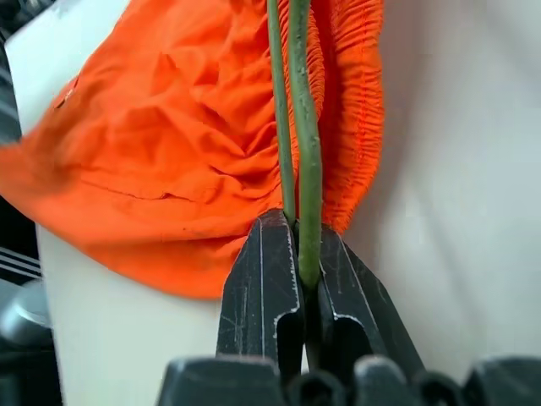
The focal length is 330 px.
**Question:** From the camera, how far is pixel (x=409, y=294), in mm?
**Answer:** 120 millimetres.

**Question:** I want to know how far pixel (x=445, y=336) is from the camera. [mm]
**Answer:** 111 millimetres.

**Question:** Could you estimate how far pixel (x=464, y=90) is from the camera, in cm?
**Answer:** 14.3 centimetres.

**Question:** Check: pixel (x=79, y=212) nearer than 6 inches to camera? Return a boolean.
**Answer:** False

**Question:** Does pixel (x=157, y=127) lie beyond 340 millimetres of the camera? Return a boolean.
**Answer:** False

